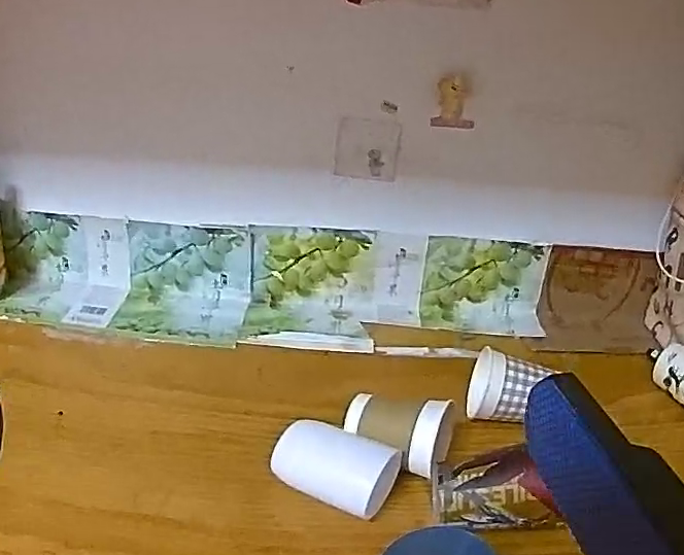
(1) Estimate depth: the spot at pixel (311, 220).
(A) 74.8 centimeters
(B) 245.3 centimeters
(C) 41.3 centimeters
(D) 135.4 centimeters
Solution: A
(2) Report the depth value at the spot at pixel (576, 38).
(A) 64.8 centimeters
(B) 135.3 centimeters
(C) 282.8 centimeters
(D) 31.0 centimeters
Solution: A
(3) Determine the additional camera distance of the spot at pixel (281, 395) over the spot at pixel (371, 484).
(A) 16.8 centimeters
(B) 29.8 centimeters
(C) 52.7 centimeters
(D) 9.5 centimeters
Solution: A
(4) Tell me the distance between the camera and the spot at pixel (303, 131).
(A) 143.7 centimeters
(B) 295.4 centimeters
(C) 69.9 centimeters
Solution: C
